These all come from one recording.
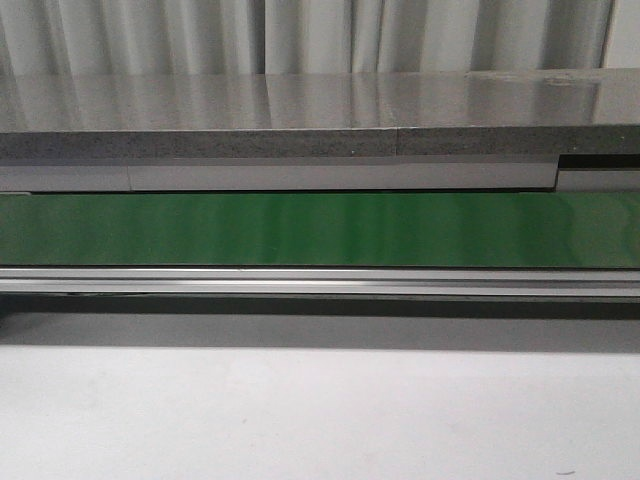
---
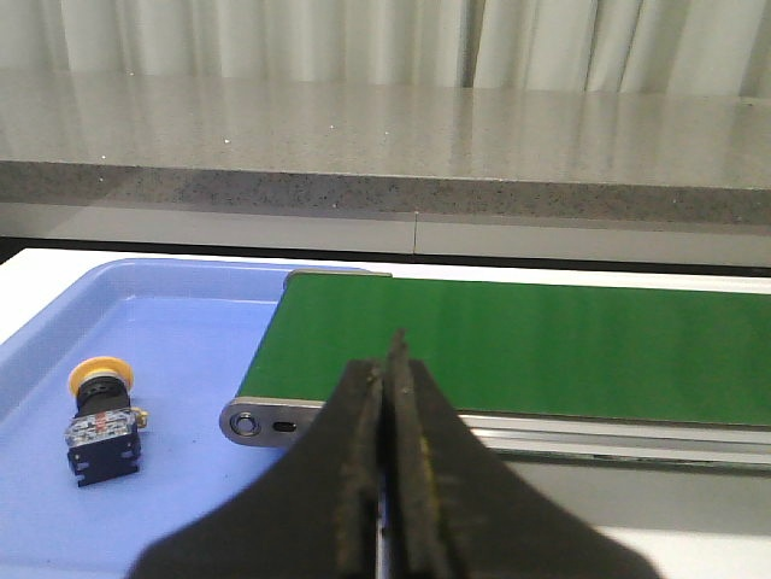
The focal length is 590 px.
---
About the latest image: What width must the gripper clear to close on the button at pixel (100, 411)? Approximately 4.5 centimetres.
